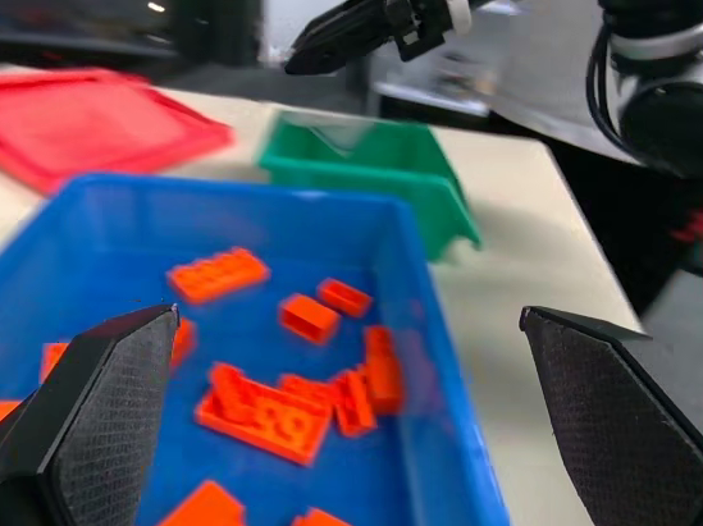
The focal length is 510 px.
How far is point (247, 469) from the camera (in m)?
0.23
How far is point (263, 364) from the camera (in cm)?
28.5
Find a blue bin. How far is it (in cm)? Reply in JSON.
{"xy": [414, 485], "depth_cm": 23.0}
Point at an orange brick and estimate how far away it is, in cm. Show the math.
Location: (302, 314)
Edge pixels: (281, 305), (336, 332)
Size in the image = √((336 − 281)² + (332 − 305)²) = 61 px
True size ≈ 3.8 cm
Depth = focal length × true size / size in the image = 510 × 3.8 / 61 = 31.8 cm
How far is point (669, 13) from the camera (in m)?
0.28
